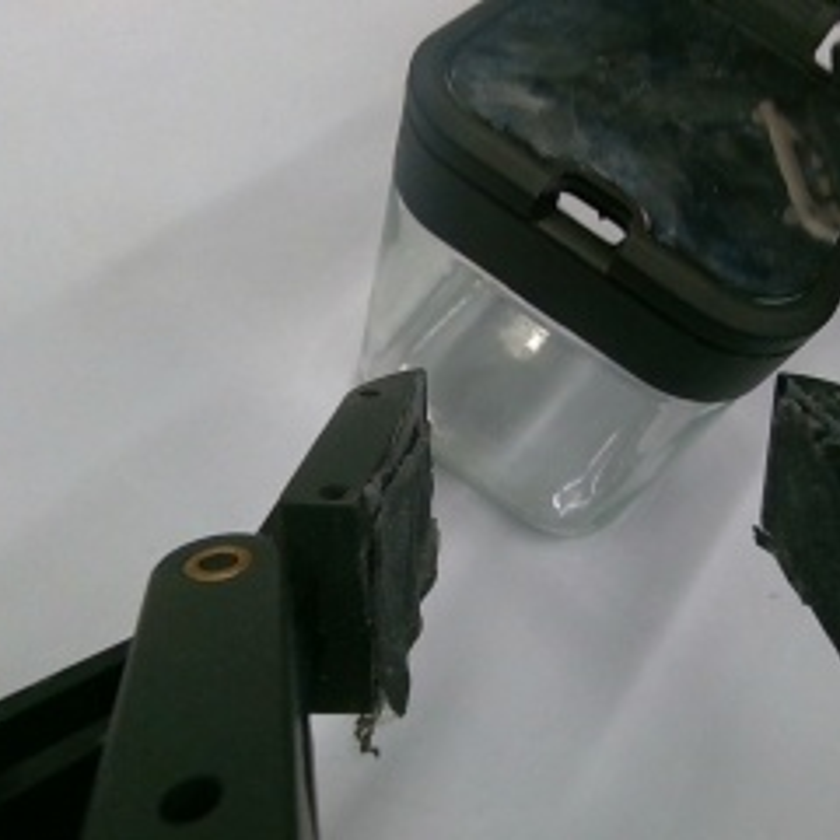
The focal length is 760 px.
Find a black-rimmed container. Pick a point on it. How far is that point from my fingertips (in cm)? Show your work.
Where the fingertips would meet: pixel (593, 433), depth ≈ 11.2 cm
Black-rimmed container: pixel (645, 169), depth ≈ 11.3 cm
Ahead = object depth − fingertip depth = 11.3 − 11.2 = 0.1 cm
Right of the fingertips ≈ 0.8 cm
Down from the fingertips ≈ -3.9 cm
Straight-line distance = √(ahead² + right² + down²) = √(0.1² + 0.8² + (-3.9)²) = 4.0 cm
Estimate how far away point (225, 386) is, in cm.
17.0
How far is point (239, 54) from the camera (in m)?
0.226
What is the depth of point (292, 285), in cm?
18.9
